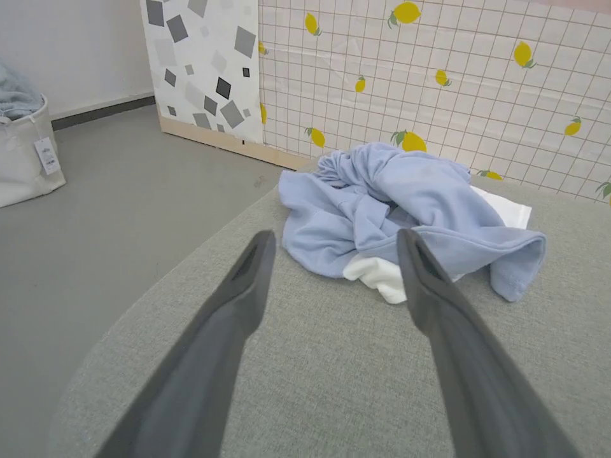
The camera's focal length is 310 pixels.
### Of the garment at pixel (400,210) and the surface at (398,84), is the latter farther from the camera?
Yes.

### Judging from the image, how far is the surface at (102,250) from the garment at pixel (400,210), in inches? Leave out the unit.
30.7

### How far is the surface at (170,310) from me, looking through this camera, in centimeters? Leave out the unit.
24.2

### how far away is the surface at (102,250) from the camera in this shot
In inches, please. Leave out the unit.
30.9

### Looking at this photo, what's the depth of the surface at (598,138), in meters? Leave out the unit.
0.688

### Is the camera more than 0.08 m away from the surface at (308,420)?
Yes.

